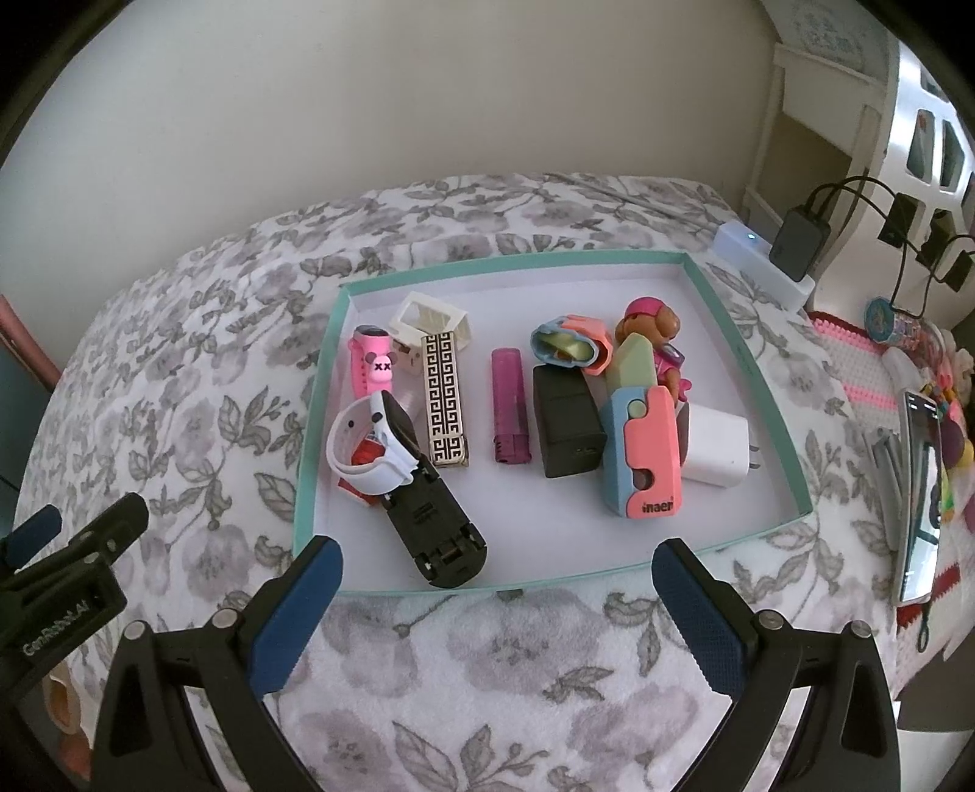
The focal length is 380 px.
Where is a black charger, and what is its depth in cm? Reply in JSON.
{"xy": [567, 430], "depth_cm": 17.8}
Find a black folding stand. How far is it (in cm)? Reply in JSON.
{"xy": [436, 527], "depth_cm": 17.7}
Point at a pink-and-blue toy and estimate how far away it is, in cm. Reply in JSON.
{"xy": [646, 454], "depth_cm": 18.1}
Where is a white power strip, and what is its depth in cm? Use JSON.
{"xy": [762, 262], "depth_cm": 26.8}
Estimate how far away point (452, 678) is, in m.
0.16
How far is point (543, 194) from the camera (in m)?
0.37
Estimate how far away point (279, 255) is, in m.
0.37
